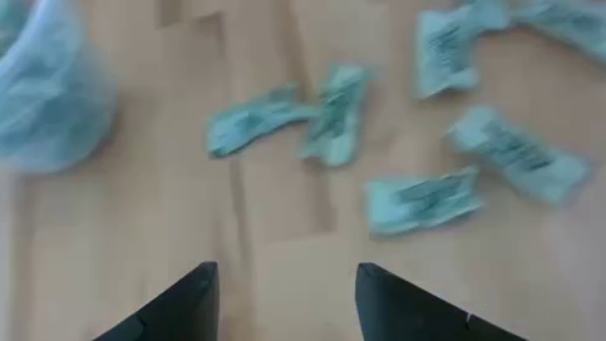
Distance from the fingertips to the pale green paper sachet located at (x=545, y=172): 5.6 inches.
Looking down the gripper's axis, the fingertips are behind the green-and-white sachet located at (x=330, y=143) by 4.2 inches.
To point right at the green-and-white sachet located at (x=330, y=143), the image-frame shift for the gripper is up.
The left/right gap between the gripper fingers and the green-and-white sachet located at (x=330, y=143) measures 1.1 inches right.
